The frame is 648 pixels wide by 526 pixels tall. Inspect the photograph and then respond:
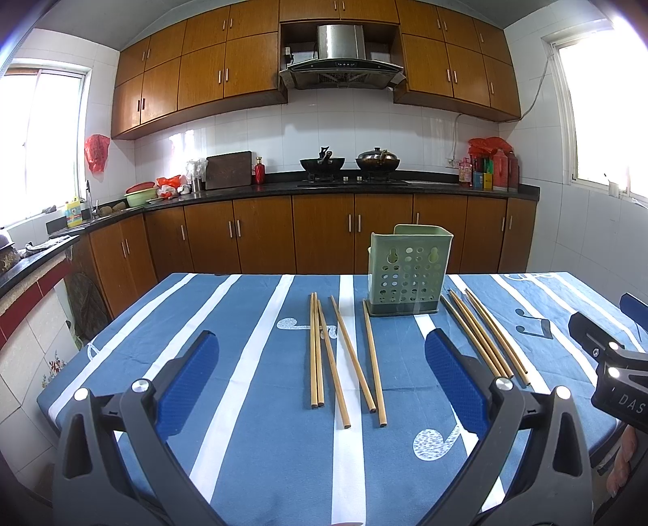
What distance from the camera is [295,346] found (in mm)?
347

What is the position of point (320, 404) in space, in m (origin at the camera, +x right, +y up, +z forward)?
(-0.003, -0.154, 0.244)

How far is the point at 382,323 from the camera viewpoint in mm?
392

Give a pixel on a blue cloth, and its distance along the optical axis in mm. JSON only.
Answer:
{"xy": [243, 324], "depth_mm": 399}

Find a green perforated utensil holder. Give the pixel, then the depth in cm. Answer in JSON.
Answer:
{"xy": [409, 271], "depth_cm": 38.2}

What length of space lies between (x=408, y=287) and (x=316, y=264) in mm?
1257

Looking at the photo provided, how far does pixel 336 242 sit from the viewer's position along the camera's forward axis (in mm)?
1581

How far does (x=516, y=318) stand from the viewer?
1.190 feet

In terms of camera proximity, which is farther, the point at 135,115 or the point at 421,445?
the point at 135,115

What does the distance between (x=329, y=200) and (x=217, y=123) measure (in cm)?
133.0

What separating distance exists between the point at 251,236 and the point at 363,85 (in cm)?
150.8

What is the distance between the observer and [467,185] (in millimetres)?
1773

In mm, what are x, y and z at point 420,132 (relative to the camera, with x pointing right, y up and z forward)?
(842, 1137, 1814)

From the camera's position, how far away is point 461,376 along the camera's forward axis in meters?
0.07

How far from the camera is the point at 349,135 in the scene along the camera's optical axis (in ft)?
6.06

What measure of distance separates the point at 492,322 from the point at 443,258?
15.0 cm

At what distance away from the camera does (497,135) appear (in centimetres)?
175.9

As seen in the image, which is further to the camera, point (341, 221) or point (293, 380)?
point (341, 221)

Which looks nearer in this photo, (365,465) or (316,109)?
(365,465)
